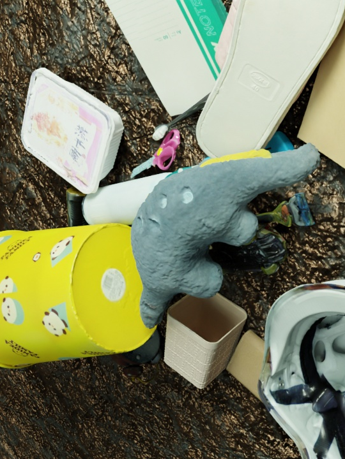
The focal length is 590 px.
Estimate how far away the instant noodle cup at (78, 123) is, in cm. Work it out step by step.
Edge pixels: (25, 102), (114, 162)
True size ≈ 16.2 cm
Apparent size = √((114 − 25)² + (162 − 102)²) = 107 px
Depth = focal length × true size ÷ apparent size = 590 × 16.2 ÷ 107 = 89.3 cm
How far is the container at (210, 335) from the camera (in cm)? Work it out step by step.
Edge pixels: (202, 298), (202, 388)
True size ≈ 13.3 cm
Apparent size = 388 − 298 = 90 px
Depth = focal length × true size ÷ apparent size = 590 × 13.3 ÷ 90 = 87.2 cm
